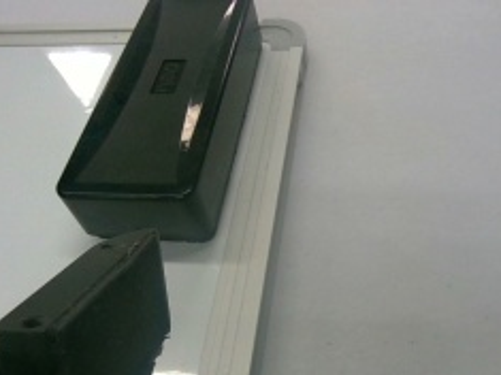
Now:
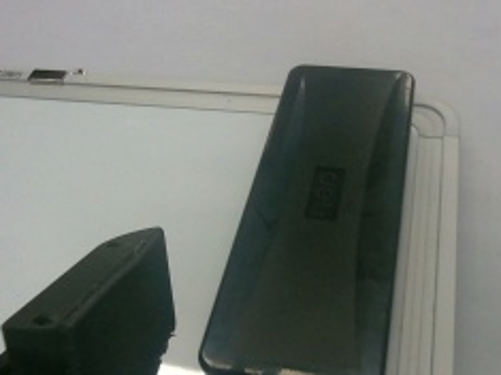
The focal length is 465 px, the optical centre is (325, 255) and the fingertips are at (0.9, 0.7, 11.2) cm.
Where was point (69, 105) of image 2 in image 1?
out of view
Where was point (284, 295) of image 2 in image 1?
[127, 143]
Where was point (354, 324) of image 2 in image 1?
[178, 156]
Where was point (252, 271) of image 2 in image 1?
[103, 130]
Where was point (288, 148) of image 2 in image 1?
[143, 48]
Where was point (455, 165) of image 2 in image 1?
[297, 66]
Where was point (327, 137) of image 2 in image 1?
[175, 38]
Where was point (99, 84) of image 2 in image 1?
[1, 31]
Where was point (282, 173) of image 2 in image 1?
[135, 65]
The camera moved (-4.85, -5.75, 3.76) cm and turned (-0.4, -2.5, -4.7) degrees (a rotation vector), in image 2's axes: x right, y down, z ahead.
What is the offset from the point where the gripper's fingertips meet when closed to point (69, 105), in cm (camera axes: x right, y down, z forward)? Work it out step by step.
In image 1: out of view, so can't triangulate
Estimated depth: about 22.4 cm
Right of the camera = (x - centre x) * depth / focal length = (69 - 325) * 22.4 / 465 = -12.3 cm
Down from the camera = (y - centre y) * depth / focal length = (105 - 255) * 22.4 / 465 = -7.2 cm
Offset = (right, down, depth) - fingertips = (-12.3, -7.2, 22.4) - (0.9, 0.7, 11.2) = (-13.2, -7.9, 11.2) cm
Between the fingers? no
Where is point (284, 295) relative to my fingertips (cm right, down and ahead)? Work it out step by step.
In image 1: (127, 143)
Lens distortion: small
Without the rotation = (127, 143) rotated by (0.4, 2.5, 4.7) degrees = (160, 127)
Disparity in y = 127 - 295 = -168 px
Pixels from centre = 127 - 255 = -128 px
Depth = (focal length * move down - pixels from centre * move ahead) / disparity = (465 * (-5.75) - (-128) * 3.76) / (-168) = (-2673.75 - (-481.28)) / (-168) = -2192.47 / (-168) = 13.1 cm
Right of the camera = (x - centre x) * depth / focal length = (284 - 325) * 13.1 / 465 = -1.2 cm
Down from the camera = (y - centre y) * depth / focal length = (295 - 255) * 13.1 / 465 = 1.1 cm
Offset = (right, down, depth) - fingertips = (-1.2, 1.1, 13.1) - (0.9, 0.7, 11.2) = (-2.1, 0.4, 1.9) cm
Between the fingers? no
